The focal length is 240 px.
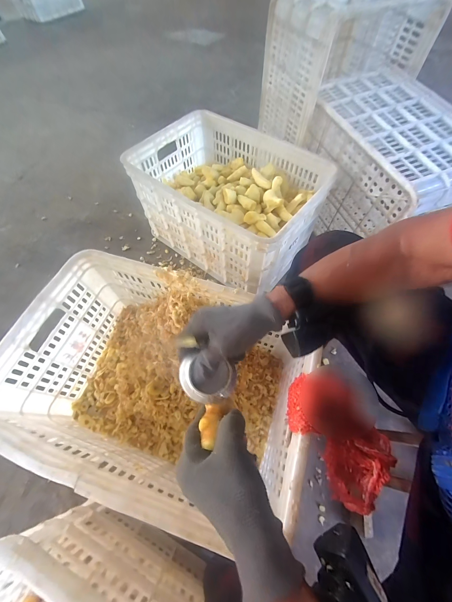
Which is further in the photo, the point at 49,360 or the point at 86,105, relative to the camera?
the point at 86,105

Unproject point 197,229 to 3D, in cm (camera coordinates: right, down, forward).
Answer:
(-7.8, -19.9, 66.2)

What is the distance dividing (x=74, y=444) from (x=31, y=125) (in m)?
1.610

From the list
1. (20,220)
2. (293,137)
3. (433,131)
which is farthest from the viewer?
(20,220)

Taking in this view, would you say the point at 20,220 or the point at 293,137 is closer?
the point at 293,137

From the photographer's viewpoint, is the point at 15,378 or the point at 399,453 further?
the point at 399,453

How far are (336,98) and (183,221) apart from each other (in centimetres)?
56.6

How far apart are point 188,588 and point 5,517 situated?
44.2 cm

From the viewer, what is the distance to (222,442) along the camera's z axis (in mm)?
209

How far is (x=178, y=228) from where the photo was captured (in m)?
0.738

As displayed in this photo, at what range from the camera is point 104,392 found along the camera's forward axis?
24.29 inches

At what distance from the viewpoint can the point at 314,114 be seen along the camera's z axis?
0.690 m

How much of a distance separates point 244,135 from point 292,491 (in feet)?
2.889

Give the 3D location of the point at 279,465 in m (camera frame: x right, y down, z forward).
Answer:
(0.087, 0.269, 0.389)

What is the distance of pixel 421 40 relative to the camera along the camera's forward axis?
0.722 metres

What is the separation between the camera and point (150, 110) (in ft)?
4.157

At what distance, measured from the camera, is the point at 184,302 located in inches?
19.52

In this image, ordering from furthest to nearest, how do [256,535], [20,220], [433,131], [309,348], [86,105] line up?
[86,105]
[20,220]
[433,131]
[309,348]
[256,535]

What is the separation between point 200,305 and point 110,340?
0.310 m

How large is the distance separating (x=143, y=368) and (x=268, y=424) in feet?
1.070

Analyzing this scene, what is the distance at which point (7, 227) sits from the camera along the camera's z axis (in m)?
0.924

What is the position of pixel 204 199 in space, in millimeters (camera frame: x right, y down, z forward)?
(-65, -315, 737)

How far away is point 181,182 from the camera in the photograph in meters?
0.827
